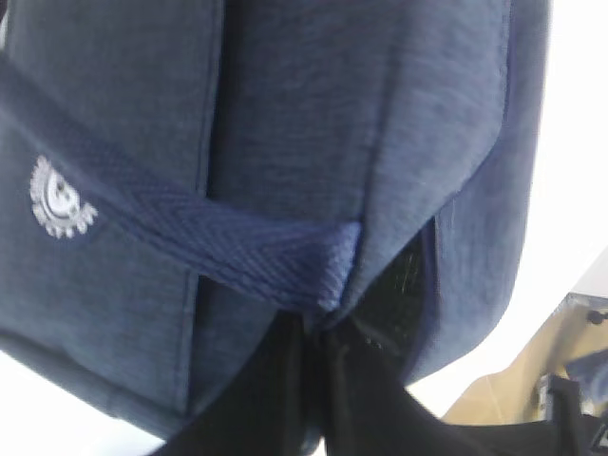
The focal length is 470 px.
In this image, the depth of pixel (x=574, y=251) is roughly 51 centimeters.
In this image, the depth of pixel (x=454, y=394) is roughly 41 centimeters.
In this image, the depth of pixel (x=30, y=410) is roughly 23 centimeters.
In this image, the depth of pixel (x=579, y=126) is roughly 50 centimeters.
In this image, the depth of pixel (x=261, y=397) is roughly 8 centimeters.
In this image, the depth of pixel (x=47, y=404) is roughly 23 centimeters.
